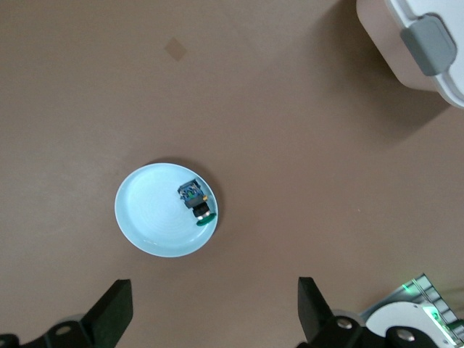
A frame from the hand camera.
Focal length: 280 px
Does the width of the blue plate seen at [156, 232] exceed 3 in?
Yes.

Give the depth of the blue plate seen at [156, 232] relative to the camera. I need it in inches. Roughly is fine. Reply in plain English.
Relative to the camera, the blue plate seen at [156, 232] sits at a depth of 21 in.

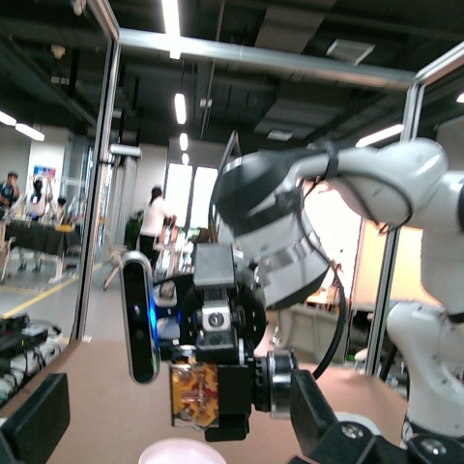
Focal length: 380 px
Does the width of the switch seen at [200, 394] exceed 0.5 in?
Yes.

Give the depth of the switch seen at [200, 394] relative to the camera. I need it in inches. Roughly is fine. Reply in plain English.
Relative to the camera, the switch seen at [200, 394] sits at a depth of 9 in.

